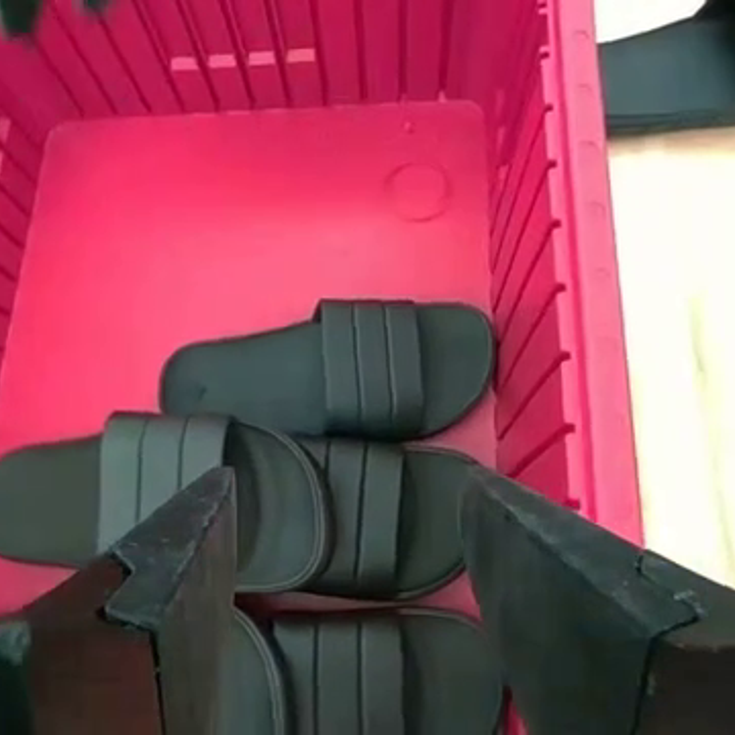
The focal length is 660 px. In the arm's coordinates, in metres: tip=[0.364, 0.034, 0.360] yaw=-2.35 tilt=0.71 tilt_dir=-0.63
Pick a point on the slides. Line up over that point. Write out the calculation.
Slides: at (346, 586)
Going straight down, the gripper lands at: (374, 579)
Error right in the picture ≈ -0.018 m
Error up in the picture ≈ -0.003 m
Picture right, in the arm's axes = (cos(yaw), sin(yaw)) = (cos(-2.35), sin(-2.35)) = (-0.703, -0.711)
Picture up, in the arm's axes = (-sin(yaw), cos(yaw)) = (0.711, -0.703)
Move = error right * picture right + error up * picture up = -0.018 * (-0.703, -0.711) + (-0.003) * (0.711, -0.703) = (0.011, 0.015) m
Target = tip + move = (0.364, 0.034) + (0.011, 0.015) = (0.375, 0.049) m
Distance to move = sqrt(0.011^2 + 0.015^2) = 0.019 m
Lined up already (within 0.02 m)? 0.019 < 0.02, so yes
